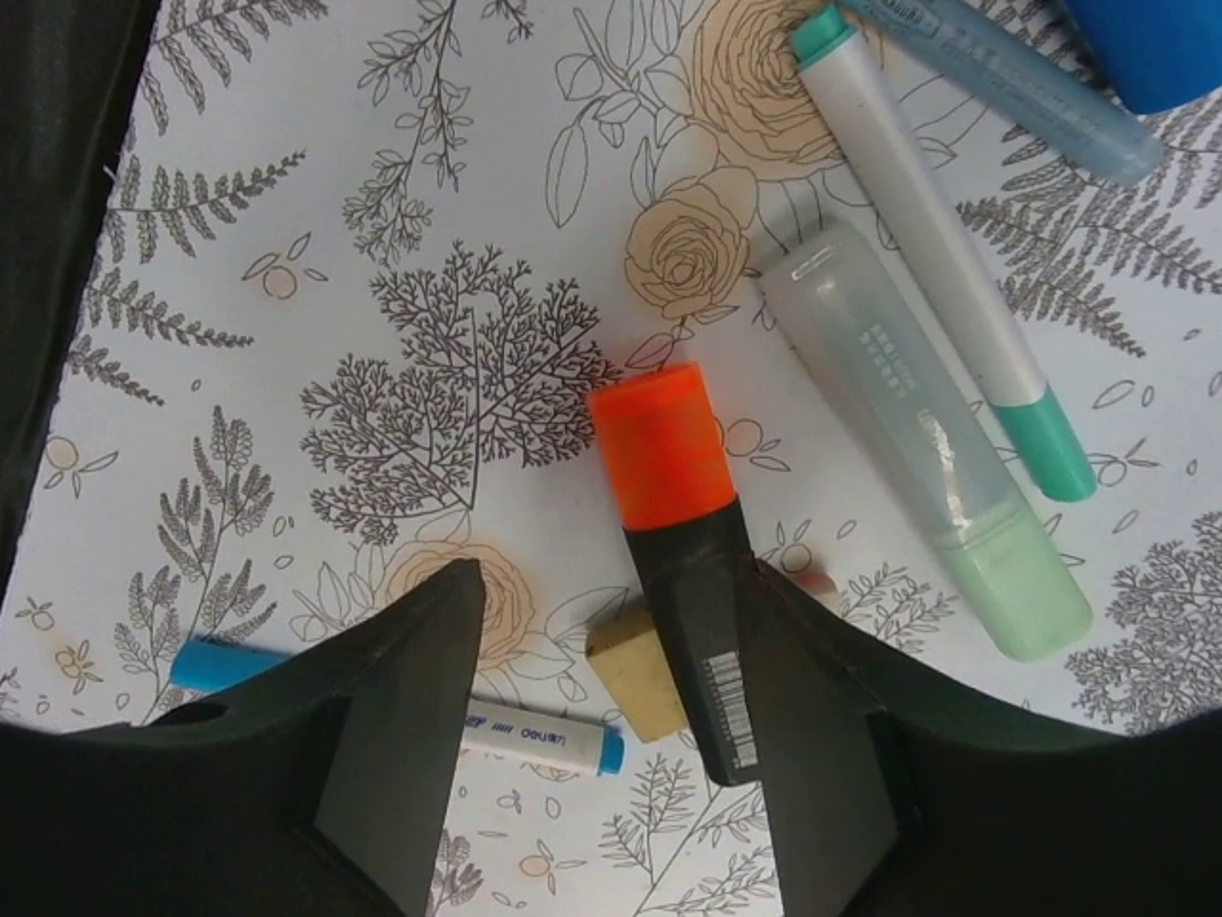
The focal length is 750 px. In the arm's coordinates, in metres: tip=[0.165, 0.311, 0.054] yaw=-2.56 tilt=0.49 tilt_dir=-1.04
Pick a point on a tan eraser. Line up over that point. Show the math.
Tan eraser: pixel (625, 654)
Spot straight below the gripper: (602, 487)
Offset right in the image ≈ 0.006 m
Offset up in the image ≈ -0.041 m
Image right, in the arm's axes = (cos(yaw), sin(yaw)) = (cos(-2.56), sin(-2.56)) = (-0.836, -0.549)
Image up, in the arm's axes = (-sin(yaw), cos(yaw)) = (0.549, -0.836)
Move = offset right · image right + offset up · image up = 0.006 · (-0.836, -0.549) + (-0.041) · (0.549, -0.836) = (-0.028, 0.031) m
Goal = tip + move = (0.165, 0.311) + (-0.028, 0.031) = (0.137, 0.342) m
Distance to move = √((-0.028)² + 0.031²) = 0.042 m
Lined up already (within 0.02 m)? 0.042 ≥ 0.02, so no
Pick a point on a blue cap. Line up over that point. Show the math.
Blue cap: pixel (1156, 48)
Spot straight below the gripper: (602, 487)
Offset right in the image ≈ 0.096 m
Offset up in the image ≈ 0.092 m
Image right, in the arm's axes = (cos(yaw), sin(yaw)) = (cos(-2.56), sin(-2.56)) = (-0.836, -0.549)
Image up, in the arm's axes = (-sin(yaw), cos(yaw)) = (0.549, -0.836)
Move = offset right · image right + offset up · image up = 0.096 · (-0.836, -0.549) + 0.092 · (0.549, -0.836) = (-0.030, -0.130) m
Goal = tip + move = (0.165, 0.311) + (-0.030, -0.130) = (0.135, 0.181) m
Distance to move = √((-0.030)² + (-0.130)²) = 0.133 m
Lined up already (within 0.02 m)? 0.133 ≥ 0.02, so no
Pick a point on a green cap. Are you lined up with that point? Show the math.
Green cap: pixel (1012, 574)
Spot straight below the gripper: (602, 487)
Offset right in the image ≈ 0.096 m
Offset up in the image ≈ -0.015 m
Image right, in the arm's axes = (cos(yaw), sin(yaw)) = (cos(-2.56), sin(-2.56)) = (-0.836, -0.549)
Image up, in the arm's axes = (-sin(yaw), cos(yaw)) = (0.549, -0.836)
Move = offset right · image right + offset up · image up = 0.096 · (-0.836, -0.549) + (-0.015) · (0.549, -0.836) = (-0.088, -0.040) m
Goal = tip + move = (0.165, 0.311) + (-0.088, -0.040) = (0.077, 0.271) m
Distance to move = √((-0.088)² + (-0.040)²) = 0.097 m
Lined up (within 0.02 m)? 0.097 ≥ 0.02, so no
